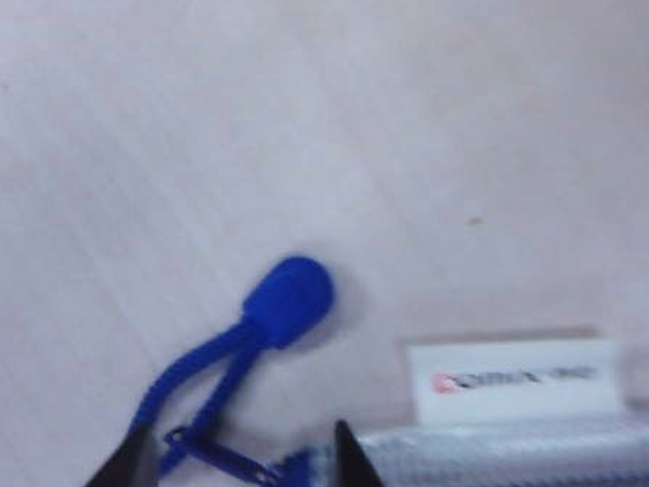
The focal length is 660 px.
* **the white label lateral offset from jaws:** Right 50 millimetres.
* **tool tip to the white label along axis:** 31 millimetres.
